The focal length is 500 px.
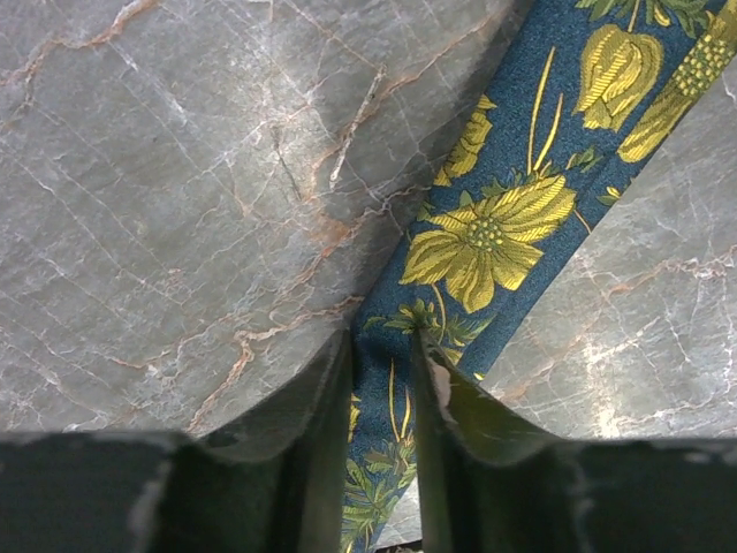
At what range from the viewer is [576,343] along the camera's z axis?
15.4cm

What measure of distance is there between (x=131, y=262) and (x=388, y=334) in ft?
0.26

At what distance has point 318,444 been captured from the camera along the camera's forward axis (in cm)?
7.5

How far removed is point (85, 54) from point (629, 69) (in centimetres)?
12.8

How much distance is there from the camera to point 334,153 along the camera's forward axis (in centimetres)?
13.1

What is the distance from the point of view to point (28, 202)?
14.1cm

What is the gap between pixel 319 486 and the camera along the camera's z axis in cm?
7.5

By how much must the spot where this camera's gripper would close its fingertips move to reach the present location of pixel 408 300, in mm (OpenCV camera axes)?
(7, -13, -13)

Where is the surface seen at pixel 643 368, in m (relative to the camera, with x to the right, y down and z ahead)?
(0.089, 0.030, 0.157)

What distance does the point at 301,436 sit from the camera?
7.4 centimetres

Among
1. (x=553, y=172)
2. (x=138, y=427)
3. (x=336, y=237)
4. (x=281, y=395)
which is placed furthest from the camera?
(x=138, y=427)

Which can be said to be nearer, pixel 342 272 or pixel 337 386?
pixel 337 386

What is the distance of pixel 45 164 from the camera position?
0.445 feet

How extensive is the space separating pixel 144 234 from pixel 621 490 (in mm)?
141

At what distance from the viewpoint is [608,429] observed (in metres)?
0.17

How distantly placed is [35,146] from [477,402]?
13.0 cm

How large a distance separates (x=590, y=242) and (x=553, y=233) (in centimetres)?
2.0

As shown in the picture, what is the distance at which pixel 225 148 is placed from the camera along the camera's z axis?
0.432 ft

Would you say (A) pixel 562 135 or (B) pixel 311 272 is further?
(B) pixel 311 272

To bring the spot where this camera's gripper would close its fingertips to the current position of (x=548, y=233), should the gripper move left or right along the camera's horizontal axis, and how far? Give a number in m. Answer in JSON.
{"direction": "right", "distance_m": 0.043}

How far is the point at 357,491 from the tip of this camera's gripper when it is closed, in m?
0.05

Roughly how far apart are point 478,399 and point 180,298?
100 millimetres

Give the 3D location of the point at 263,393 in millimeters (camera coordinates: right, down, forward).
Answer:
(-35, 39, 168)

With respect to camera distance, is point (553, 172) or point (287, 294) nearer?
point (553, 172)

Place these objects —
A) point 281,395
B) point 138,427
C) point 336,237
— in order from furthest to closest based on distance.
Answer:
1. point 138,427
2. point 336,237
3. point 281,395

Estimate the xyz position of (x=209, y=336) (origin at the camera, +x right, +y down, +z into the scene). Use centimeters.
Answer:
(-5.0, 1.9, 15.9)

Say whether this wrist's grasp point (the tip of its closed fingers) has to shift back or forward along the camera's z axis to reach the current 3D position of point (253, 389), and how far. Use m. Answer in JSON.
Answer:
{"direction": "forward", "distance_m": 0.018}
